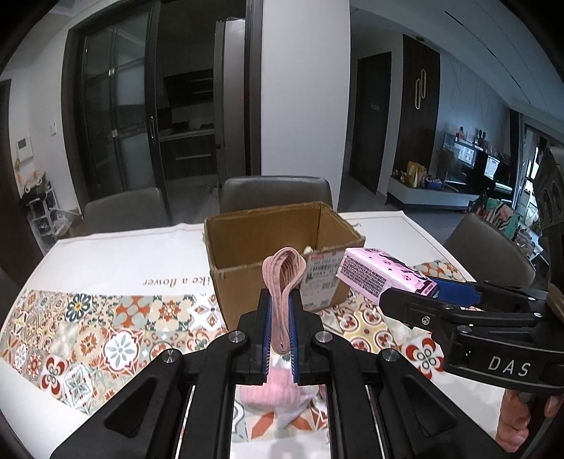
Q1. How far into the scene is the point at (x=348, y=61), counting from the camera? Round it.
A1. About 102 cm.

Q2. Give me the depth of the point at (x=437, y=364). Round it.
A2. Its depth is about 26 cm.

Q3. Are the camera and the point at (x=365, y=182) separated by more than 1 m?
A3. Yes

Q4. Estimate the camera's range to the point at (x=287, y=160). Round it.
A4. Maybe 139 cm.

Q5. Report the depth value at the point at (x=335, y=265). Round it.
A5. 32 cm from the camera.

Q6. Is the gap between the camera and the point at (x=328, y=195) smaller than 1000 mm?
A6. Yes

